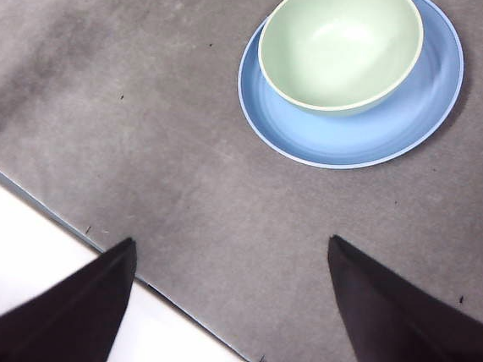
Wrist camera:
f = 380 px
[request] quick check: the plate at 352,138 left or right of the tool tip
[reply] right
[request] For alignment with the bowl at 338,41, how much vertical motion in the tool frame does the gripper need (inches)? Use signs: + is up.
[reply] 1.7
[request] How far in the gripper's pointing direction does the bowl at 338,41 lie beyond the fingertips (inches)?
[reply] 11.8
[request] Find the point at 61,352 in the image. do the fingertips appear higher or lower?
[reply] Higher
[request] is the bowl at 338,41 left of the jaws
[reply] No
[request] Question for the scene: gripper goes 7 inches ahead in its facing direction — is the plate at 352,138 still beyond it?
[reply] Yes
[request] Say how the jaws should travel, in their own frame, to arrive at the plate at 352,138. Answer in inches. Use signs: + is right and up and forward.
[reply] 4.4, -1.5, 9.1
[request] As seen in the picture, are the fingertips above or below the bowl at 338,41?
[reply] Below
